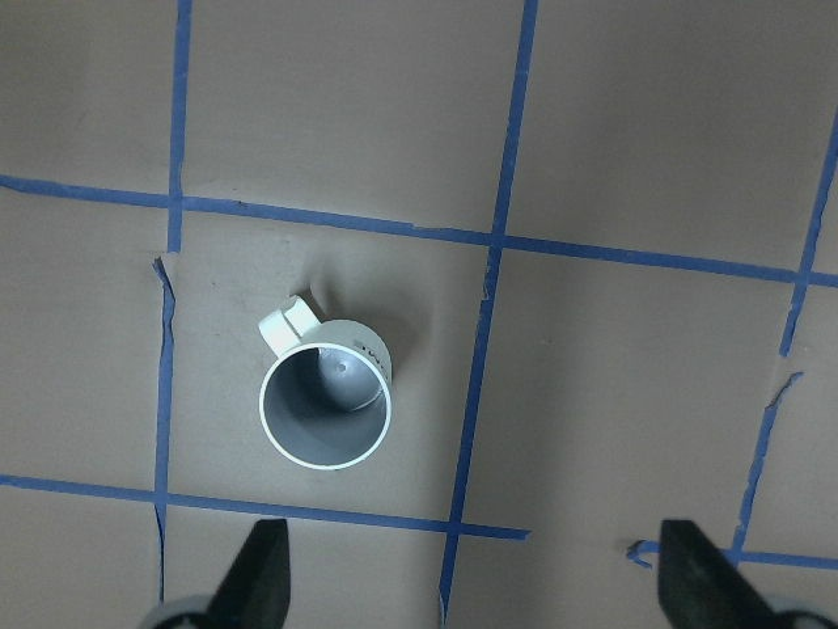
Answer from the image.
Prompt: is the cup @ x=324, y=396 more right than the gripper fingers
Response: No.

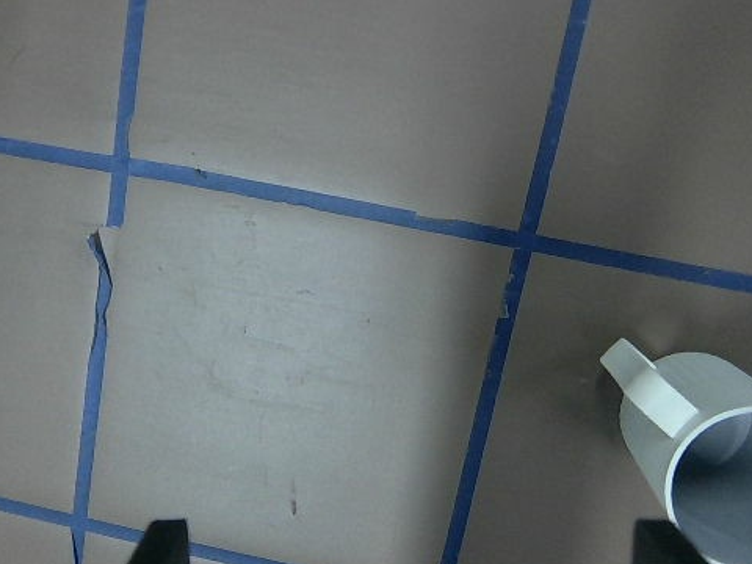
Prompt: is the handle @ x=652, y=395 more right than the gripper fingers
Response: Yes.

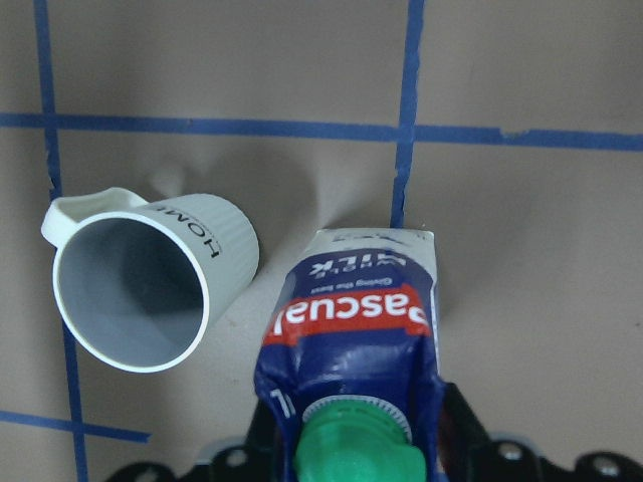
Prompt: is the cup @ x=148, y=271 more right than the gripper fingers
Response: No.

